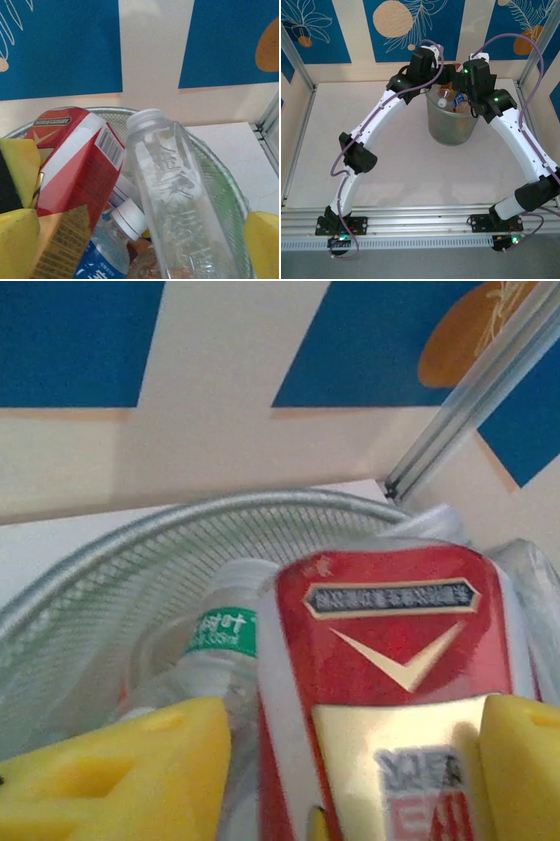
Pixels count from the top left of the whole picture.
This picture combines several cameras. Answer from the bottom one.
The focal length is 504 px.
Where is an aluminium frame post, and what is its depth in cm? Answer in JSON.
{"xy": [512, 369], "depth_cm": 57.9}
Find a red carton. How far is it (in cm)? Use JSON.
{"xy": [384, 624], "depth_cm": 10.4}
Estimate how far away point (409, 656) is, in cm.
10.0
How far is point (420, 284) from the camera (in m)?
0.43
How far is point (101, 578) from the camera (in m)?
0.15
